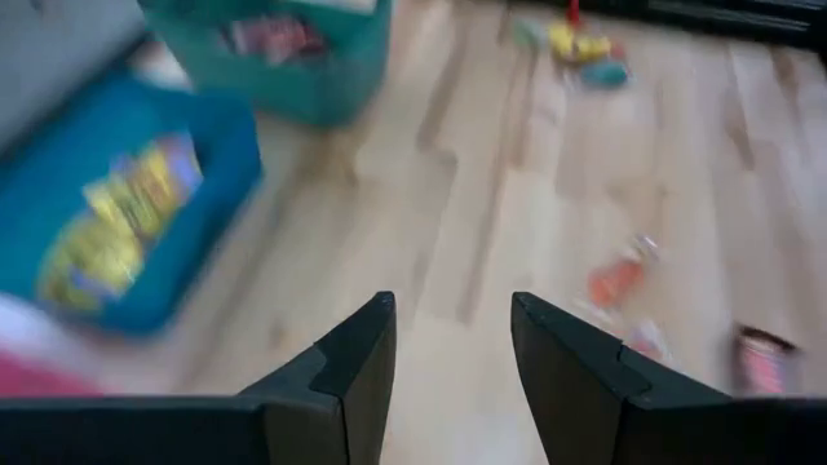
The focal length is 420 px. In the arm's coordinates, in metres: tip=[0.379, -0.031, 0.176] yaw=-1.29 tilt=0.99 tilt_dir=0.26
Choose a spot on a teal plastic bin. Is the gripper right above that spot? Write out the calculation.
Teal plastic bin: at (317, 89)
Going straight down, the gripper lands at: (424, 444)
Offset right in the image ≈ -0.089 m
Offset up in the image ≈ 0.253 m
Image right, in the arm's axes = (cos(yaw), sin(yaw)) = (cos(-1.29), sin(-1.29)) = (0.277, -0.961)
Image up, in the arm's axes = (-sin(yaw), cos(yaw)) = (0.961, 0.277)
Move = offset right · image right + offset up · image up = -0.089 · (0.277, -0.961) + 0.253 · (0.961, 0.277) = (0.218, 0.156) m
Target = tip + move = (0.379, -0.031) + (0.218, 0.156) = (0.597, 0.125) m
Length of the move = √(0.218² + 0.156²) = 0.268 m
Lined up (within 0.02 m)? 0.268 ≥ 0.02, so no
